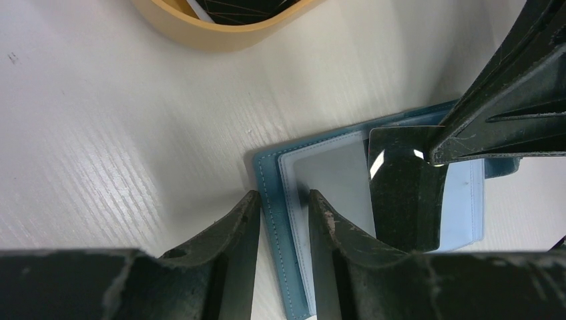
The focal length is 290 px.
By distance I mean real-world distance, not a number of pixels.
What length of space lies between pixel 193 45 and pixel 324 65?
0.230 ft

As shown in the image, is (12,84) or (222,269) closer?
(222,269)

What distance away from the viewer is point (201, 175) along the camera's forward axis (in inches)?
5.57

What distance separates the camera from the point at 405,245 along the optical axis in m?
0.182

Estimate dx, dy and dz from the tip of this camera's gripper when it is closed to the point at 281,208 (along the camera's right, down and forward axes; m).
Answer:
(-0.001, 0.007, 0.005)

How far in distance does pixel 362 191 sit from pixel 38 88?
161 mm

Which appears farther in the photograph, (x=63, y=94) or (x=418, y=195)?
(x=418, y=195)

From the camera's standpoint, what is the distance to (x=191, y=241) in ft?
0.278

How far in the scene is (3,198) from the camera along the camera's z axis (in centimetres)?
11.5

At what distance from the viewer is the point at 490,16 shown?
199mm

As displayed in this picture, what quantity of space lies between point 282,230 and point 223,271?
9.5 centimetres

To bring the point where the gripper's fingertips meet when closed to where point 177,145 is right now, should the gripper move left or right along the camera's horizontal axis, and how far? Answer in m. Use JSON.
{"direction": "left", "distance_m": 0.050}

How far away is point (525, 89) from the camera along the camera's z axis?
0.451ft

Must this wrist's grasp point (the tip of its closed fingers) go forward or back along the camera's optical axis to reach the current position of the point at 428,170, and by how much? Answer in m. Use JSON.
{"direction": "forward", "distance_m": 0.024}

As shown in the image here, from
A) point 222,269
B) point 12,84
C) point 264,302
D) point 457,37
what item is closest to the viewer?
point 222,269

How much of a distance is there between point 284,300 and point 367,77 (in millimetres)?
137

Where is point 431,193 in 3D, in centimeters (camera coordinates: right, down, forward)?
(8.9, 2.0, 17.7)

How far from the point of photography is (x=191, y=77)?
0.134 meters

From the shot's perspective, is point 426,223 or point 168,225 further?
point 426,223

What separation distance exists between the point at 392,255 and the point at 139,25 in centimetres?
13.3

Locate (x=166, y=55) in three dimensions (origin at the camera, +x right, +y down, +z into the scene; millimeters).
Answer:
(-55, -48, 130)

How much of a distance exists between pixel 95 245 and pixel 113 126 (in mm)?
54

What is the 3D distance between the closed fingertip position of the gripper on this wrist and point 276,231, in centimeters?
2.0

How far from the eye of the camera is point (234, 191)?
148mm

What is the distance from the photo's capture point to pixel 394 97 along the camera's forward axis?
0.582 feet

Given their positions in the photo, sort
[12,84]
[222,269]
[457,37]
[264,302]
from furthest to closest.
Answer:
[457,37] → [264,302] → [12,84] → [222,269]

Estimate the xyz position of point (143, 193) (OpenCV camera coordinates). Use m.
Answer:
(-0.067, 0.015, 0.133)
